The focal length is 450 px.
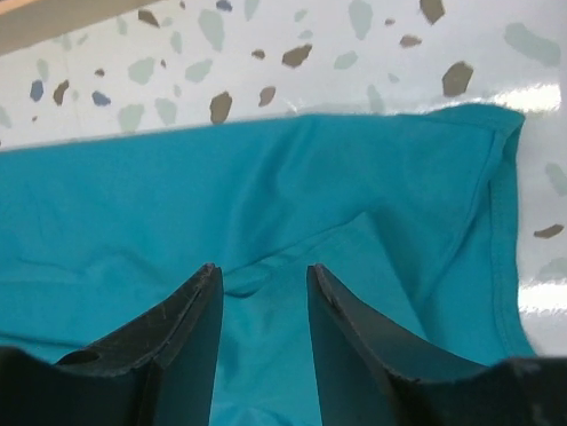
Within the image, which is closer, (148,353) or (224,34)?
(148,353)

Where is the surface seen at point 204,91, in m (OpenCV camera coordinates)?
(-0.051, -0.078, 0.288)

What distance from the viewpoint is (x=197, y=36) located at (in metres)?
0.284

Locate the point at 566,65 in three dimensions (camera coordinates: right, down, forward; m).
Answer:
(0.144, -0.075, 0.233)

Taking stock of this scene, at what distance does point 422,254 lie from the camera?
0.852 feet

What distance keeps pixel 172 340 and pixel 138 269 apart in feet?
0.801

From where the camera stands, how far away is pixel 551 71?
0.235 meters

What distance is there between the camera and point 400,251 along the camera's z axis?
0.263 metres

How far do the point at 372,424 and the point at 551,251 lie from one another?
229mm

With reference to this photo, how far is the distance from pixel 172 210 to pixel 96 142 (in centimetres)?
7.5

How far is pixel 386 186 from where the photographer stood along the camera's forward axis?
0.257m

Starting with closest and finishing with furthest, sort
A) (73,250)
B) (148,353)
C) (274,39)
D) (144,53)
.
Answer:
(148,353) → (274,39) → (144,53) → (73,250)

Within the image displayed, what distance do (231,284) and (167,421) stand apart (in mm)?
222

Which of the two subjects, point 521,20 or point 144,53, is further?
point 144,53

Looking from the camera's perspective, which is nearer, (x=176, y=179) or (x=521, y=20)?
(x=521, y=20)

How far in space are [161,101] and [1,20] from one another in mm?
107

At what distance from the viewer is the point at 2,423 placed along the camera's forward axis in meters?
0.033

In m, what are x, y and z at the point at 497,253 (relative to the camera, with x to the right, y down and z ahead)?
(0.118, 0.022, 0.250)

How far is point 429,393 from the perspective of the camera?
4.5 centimetres

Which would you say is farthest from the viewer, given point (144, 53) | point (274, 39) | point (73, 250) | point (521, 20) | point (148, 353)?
point (73, 250)

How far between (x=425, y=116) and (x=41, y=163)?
0.892 feet

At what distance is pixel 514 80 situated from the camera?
0.787 feet

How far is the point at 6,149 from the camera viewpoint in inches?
13.37
